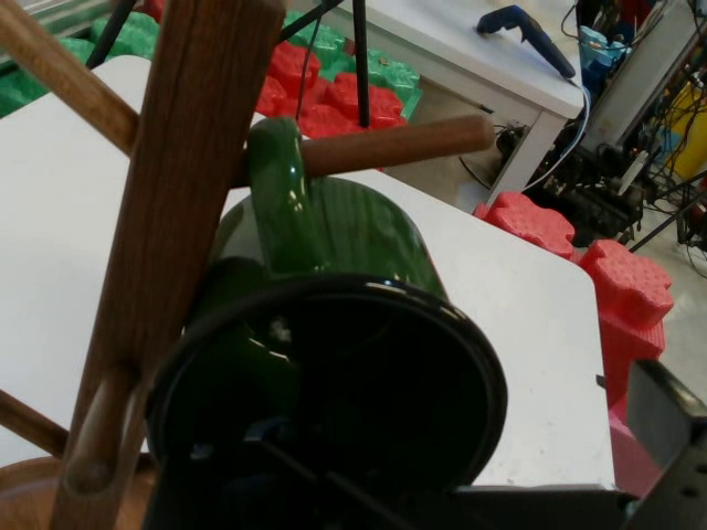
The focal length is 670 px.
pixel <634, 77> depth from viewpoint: 199 cm
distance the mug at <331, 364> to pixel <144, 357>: 8 cm
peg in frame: yes
